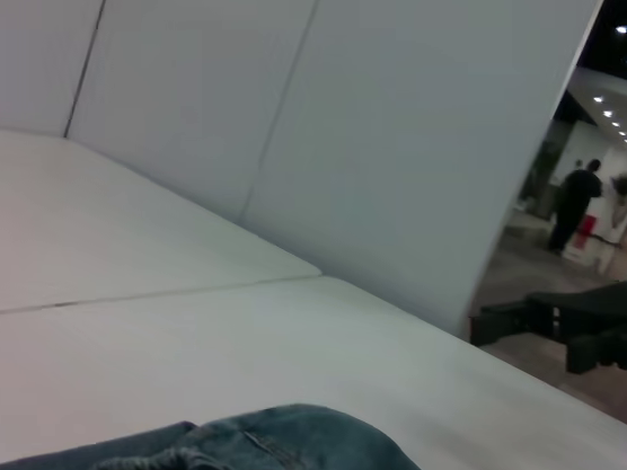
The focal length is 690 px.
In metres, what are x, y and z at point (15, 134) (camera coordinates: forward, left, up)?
(1.112, 0.476, 0.161)

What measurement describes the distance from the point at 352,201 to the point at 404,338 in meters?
0.251

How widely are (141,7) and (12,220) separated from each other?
0.529 meters

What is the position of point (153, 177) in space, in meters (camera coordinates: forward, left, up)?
(1.133, 0.262, 0.095)

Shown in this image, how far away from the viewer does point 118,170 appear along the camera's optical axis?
113.0cm

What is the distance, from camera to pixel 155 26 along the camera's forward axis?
1109 mm

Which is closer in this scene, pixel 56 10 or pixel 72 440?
pixel 72 440

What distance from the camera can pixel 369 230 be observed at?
38.00 inches

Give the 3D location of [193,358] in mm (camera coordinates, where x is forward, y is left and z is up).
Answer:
(553, 96, -99)

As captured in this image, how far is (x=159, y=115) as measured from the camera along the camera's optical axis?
44.14 inches

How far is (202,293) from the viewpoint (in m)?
0.710

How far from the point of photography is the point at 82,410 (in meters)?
0.431

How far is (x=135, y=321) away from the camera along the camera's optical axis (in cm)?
58.4

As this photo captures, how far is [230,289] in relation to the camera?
75.3 centimetres

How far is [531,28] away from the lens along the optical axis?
86.6 centimetres

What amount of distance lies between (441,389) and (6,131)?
808mm

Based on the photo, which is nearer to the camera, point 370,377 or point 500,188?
point 370,377

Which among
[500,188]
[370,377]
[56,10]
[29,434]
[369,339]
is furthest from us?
[56,10]

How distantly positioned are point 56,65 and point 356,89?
0.503 m

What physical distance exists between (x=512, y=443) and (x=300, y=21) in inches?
25.92

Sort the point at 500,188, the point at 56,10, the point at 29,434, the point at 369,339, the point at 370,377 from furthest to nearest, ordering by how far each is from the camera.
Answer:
the point at 56,10, the point at 500,188, the point at 369,339, the point at 370,377, the point at 29,434

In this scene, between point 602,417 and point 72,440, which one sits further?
point 602,417

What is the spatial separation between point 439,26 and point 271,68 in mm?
258
